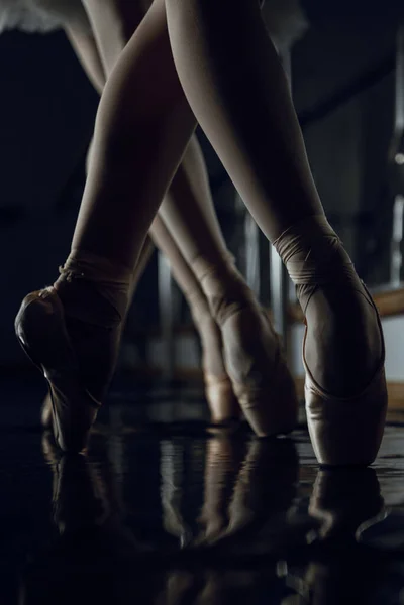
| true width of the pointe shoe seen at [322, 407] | 8 cm |
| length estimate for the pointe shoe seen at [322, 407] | 23 cm |
